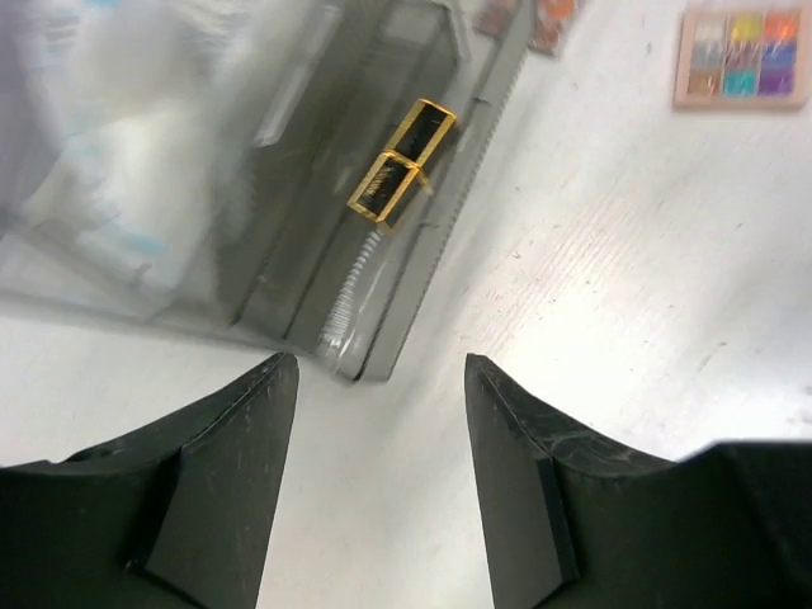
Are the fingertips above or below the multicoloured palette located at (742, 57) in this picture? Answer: below
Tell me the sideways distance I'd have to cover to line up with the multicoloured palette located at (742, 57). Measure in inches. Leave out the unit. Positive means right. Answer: 9.1
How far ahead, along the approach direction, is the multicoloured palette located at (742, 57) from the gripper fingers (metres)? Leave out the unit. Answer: 0.252
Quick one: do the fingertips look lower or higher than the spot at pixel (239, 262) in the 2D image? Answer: lower
